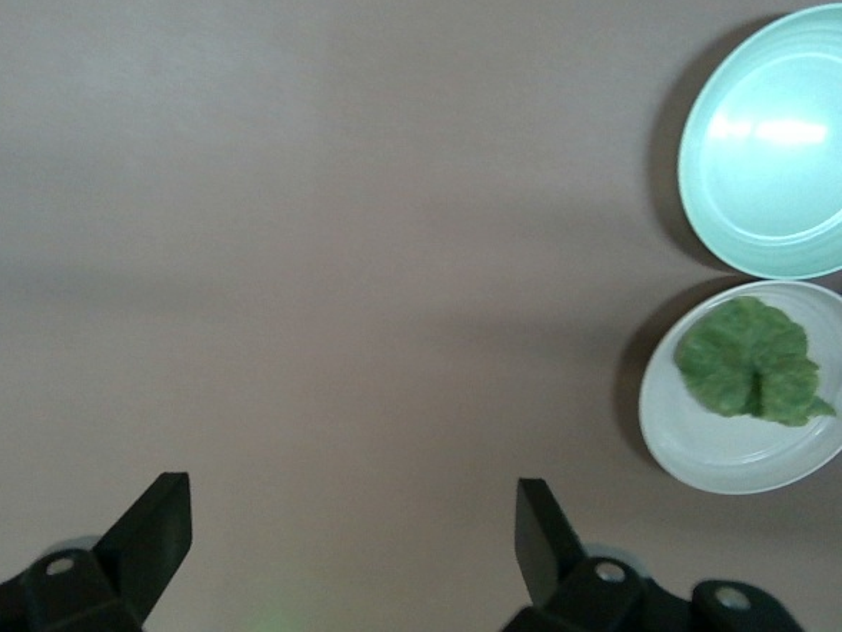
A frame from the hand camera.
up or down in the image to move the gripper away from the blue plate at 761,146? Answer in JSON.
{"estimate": "down"}
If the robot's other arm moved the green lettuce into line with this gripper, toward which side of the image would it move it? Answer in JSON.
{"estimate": "left"}
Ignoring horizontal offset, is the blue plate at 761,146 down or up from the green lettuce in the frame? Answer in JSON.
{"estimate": "up"}
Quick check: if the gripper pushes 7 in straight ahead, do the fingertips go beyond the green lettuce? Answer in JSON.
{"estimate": false}
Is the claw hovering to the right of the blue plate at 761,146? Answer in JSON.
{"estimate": false}
